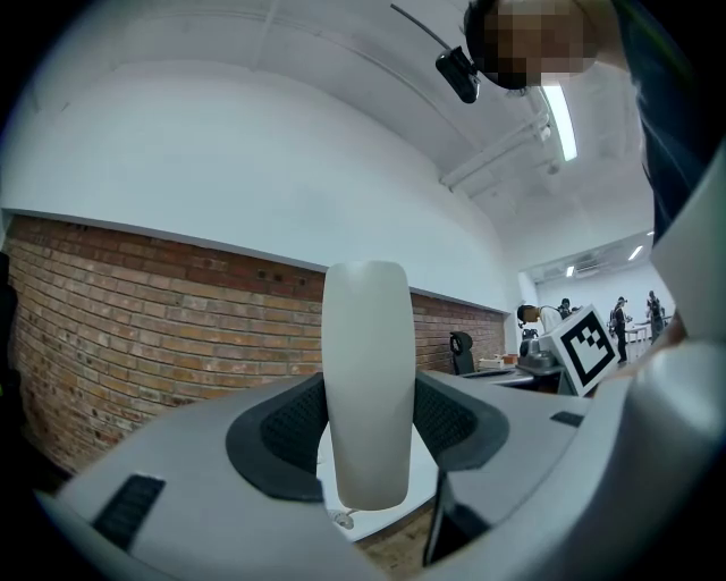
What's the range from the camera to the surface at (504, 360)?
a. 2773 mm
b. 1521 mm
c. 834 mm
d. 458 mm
b.
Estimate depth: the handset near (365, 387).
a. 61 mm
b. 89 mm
a.
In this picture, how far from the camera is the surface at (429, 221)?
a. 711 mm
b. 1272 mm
b.
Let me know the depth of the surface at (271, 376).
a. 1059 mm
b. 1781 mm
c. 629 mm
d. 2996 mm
c.
